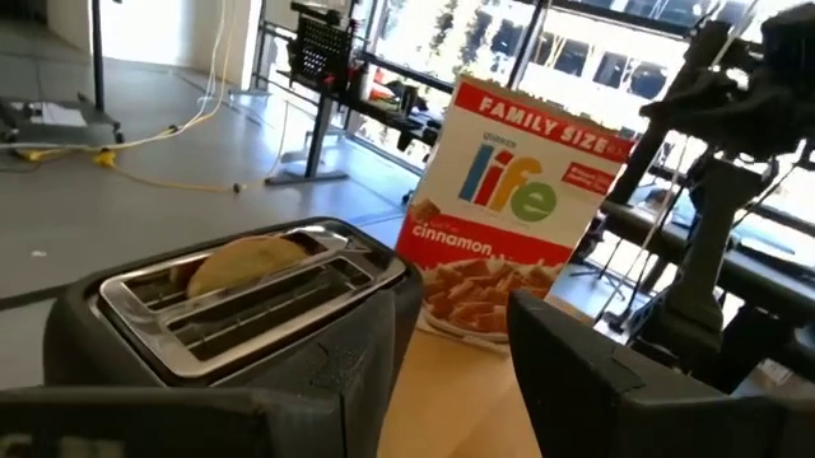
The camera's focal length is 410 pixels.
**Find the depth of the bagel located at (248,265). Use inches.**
about 11 inches

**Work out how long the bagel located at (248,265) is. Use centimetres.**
about 8 centimetres

